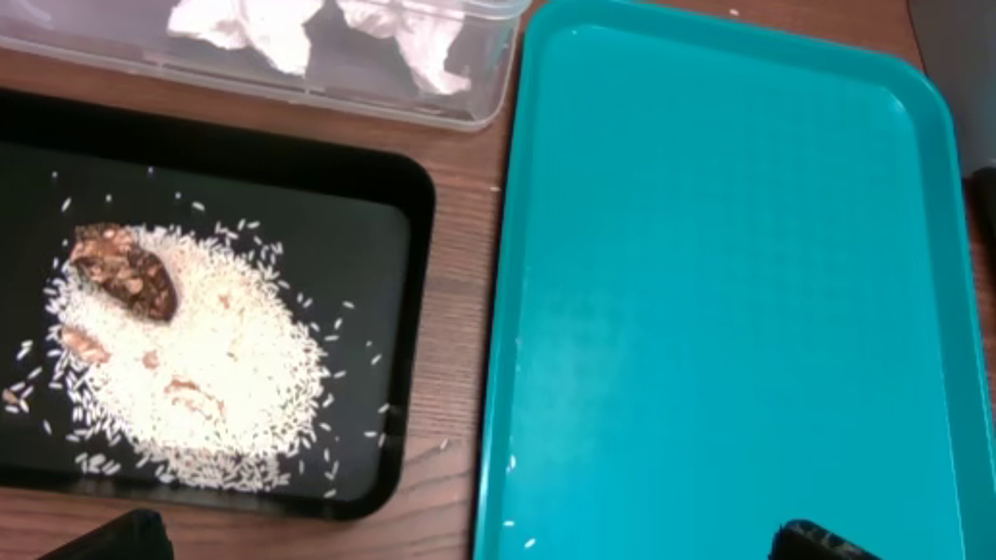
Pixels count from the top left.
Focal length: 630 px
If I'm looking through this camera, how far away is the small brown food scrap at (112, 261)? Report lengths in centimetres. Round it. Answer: Approximately 30 cm.
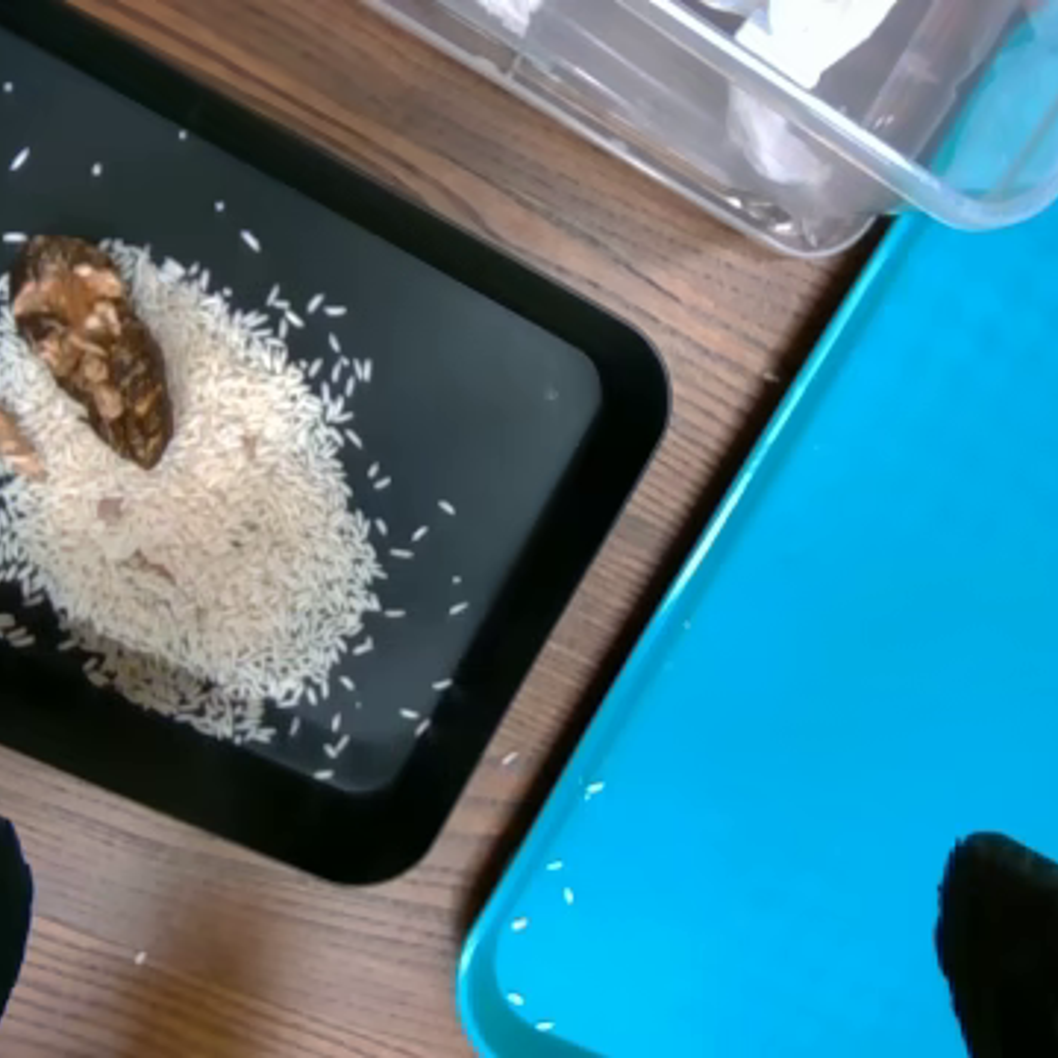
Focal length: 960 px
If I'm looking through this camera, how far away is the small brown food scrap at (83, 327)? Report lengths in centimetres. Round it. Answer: Approximately 26 cm.
